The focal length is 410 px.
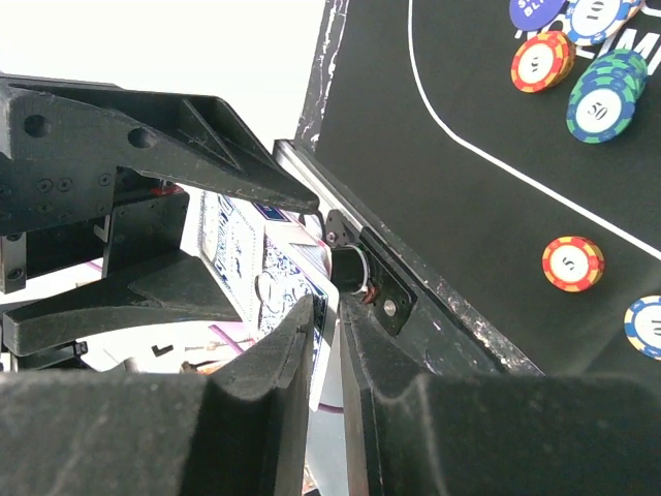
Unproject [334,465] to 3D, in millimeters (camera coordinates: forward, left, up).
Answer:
(675, -5, -357)

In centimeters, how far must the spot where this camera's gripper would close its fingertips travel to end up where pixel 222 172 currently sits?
7.3

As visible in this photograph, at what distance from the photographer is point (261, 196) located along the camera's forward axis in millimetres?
178

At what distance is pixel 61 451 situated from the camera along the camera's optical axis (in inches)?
1.17

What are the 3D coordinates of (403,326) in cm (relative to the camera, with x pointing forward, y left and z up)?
(48.9, -8.7, -8.9)

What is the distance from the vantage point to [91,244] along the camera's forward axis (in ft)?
0.66

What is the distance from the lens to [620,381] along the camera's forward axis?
0.03 meters

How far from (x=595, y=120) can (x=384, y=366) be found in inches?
10.33

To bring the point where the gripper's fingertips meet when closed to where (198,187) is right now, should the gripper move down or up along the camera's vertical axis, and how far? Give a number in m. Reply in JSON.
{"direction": "up", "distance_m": 0.047}

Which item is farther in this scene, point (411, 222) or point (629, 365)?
point (411, 222)

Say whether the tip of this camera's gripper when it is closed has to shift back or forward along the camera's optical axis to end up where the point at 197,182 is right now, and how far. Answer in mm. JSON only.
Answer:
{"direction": "forward", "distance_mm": 20}

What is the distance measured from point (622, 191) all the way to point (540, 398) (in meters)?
0.31

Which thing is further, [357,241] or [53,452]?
[357,241]

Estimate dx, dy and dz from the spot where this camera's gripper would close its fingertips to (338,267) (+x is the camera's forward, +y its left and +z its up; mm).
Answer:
(350, -10, 1)

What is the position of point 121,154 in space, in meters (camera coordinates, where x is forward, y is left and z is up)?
(0.154, 0.080, 0.037)

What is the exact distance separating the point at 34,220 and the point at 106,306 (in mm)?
48

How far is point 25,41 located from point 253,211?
50.5cm

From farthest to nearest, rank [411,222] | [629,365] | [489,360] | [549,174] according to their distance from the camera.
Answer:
[411,222] → [489,360] → [549,174] → [629,365]

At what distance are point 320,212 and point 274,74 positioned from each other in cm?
23.4

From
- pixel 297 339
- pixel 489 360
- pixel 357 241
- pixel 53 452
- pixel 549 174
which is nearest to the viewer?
pixel 53 452

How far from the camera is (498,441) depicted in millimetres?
30

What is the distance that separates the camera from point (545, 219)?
0.32m

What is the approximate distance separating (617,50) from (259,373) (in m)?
0.32

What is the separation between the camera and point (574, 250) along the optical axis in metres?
0.29

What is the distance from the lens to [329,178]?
590 mm

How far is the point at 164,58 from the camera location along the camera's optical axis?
0.56 m

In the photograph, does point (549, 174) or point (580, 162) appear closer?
point (580, 162)
